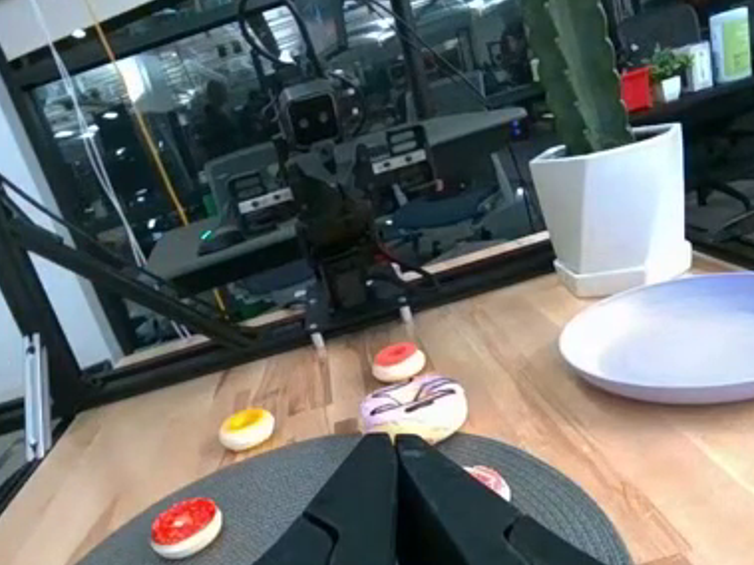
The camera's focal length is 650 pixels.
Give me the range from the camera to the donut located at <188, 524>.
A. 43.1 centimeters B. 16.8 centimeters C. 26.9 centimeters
A. 43.1 centimeters
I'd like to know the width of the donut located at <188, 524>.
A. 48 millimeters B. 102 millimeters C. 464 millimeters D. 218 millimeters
A. 48 millimeters
